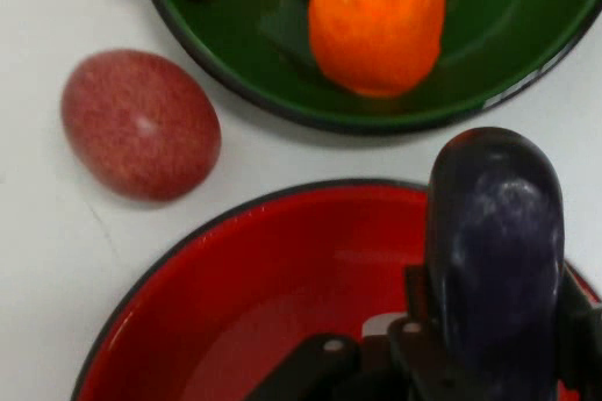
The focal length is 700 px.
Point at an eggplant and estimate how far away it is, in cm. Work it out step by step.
Position in the image: (496, 262)
Edge pixels: (427, 269), (563, 269)
Apparent size = 563 - 427 = 136 px
Actual size ~ 3.3 cm
Depth = focal length * actual size / apparent size = 700 * 3.3 / 136 = 17.0 cm
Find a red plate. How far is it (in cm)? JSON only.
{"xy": [234, 314], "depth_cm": 31.4}
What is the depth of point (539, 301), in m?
0.166
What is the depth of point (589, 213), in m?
0.318
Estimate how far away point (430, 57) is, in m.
0.301
